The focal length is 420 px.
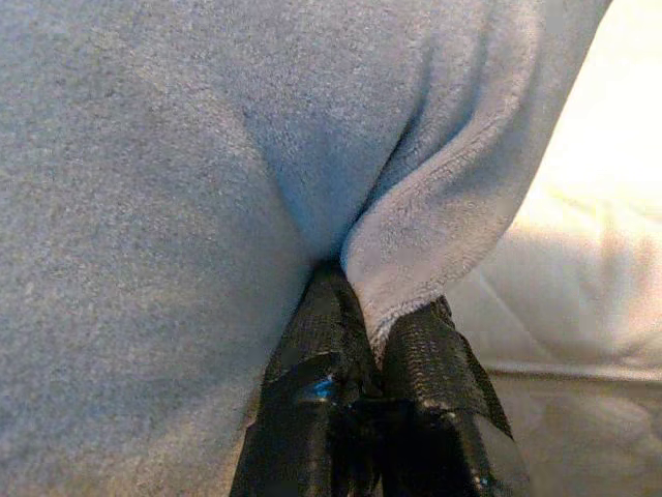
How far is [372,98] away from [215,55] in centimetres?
2.7

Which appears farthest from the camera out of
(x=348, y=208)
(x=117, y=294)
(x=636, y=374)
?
(x=636, y=374)

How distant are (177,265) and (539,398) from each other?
0.36m

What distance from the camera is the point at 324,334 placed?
66 millimetres

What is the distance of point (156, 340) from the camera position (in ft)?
0.21

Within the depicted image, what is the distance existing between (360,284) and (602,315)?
29.5cm

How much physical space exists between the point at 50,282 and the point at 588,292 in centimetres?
34.1

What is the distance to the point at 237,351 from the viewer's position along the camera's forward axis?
75 mm

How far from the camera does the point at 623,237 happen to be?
12.37 inches

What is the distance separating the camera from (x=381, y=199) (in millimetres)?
82

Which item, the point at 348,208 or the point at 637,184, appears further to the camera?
the point at 637,184

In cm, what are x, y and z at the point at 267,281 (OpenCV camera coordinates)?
(-1.2, 0.7, 7.9)

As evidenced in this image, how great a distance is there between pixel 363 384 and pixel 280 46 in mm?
54

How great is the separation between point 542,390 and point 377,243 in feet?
1.07

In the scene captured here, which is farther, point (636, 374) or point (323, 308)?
point (636, 374)

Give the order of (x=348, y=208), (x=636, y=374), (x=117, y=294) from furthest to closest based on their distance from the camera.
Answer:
1. (x=636, y=374)
2. (x=348, y=208)
3. (x=117, y=294)

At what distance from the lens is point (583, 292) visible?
1.017 feet

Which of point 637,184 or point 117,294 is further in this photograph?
point 637,184

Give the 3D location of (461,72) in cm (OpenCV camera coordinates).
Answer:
(2.3, -3.1, 7.5)

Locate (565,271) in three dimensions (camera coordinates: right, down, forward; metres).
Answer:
(0.180, 0.021, 0.321)

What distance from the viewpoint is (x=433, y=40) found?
73 mm

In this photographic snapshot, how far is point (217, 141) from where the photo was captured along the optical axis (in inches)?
2.60

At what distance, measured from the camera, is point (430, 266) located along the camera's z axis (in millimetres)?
77
